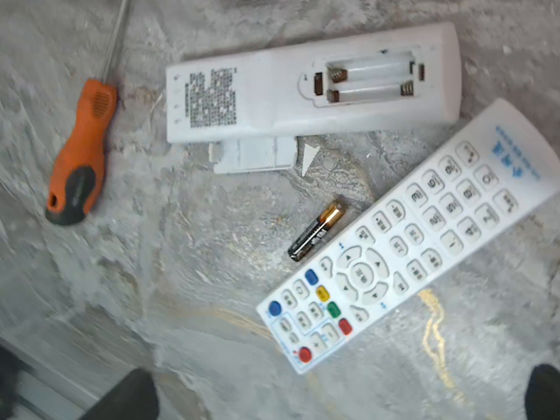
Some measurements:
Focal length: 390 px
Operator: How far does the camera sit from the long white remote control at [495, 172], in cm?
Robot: about 18.8 centimetres
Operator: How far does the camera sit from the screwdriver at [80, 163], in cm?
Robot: about 27.4 centimetres
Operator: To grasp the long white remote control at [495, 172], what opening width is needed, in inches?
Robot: about 1.9 inches
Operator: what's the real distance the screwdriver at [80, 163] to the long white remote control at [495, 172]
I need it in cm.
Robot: about 26.8 centimetres
